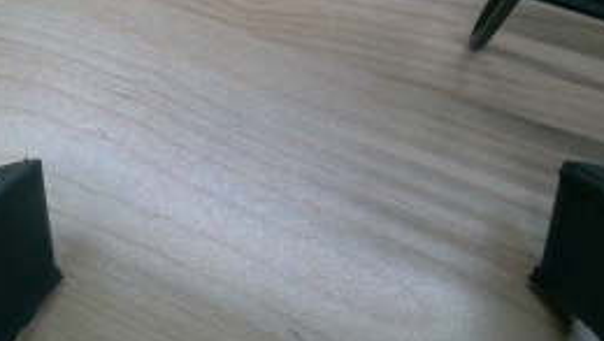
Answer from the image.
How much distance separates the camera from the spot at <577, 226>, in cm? Looks like 8 centimetres.
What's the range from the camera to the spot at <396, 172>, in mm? Estimated at 107 millimetres.
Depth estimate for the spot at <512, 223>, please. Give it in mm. The spot at <512, 223> sits about 105 millimetres away.
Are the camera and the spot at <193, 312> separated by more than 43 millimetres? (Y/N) Y
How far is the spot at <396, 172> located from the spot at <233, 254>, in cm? About 4 centimetres apart.
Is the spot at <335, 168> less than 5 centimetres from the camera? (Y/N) N
